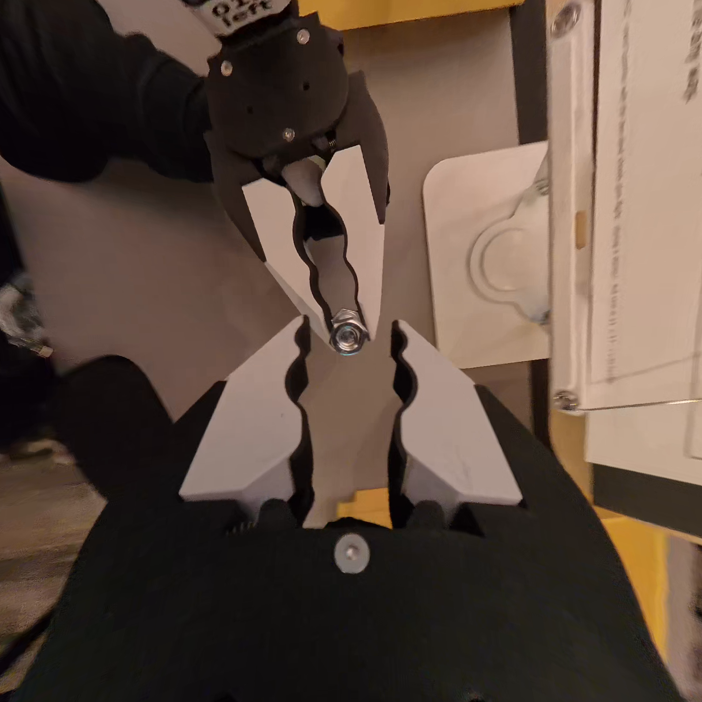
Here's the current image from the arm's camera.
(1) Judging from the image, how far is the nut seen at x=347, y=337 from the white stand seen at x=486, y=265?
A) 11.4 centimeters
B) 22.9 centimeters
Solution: B)
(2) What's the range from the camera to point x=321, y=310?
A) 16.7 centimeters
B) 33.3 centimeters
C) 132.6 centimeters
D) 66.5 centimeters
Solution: A)
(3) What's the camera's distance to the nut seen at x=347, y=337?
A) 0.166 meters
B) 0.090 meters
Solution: A)
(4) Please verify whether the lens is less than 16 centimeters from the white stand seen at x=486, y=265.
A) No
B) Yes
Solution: A)
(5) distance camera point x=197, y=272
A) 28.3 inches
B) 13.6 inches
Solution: B)
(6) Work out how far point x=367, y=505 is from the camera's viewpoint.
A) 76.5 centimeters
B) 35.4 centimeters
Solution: B)
